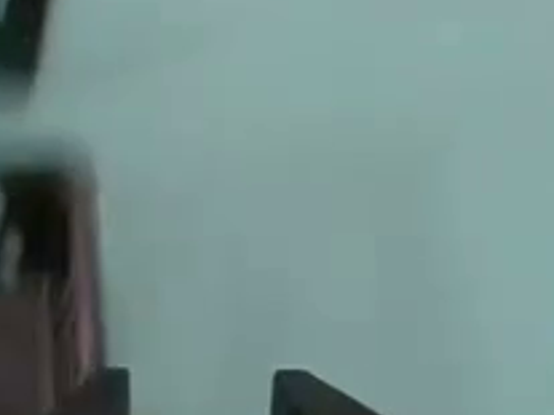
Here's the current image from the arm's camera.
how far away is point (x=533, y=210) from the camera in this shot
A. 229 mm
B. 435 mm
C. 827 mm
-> A
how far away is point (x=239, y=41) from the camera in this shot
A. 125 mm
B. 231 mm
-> B
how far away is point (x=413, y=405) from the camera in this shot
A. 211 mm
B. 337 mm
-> A
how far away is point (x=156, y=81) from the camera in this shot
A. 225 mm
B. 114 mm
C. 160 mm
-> A
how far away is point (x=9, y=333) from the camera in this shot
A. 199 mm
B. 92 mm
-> A
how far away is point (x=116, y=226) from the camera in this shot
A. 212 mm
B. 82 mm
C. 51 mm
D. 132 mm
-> A
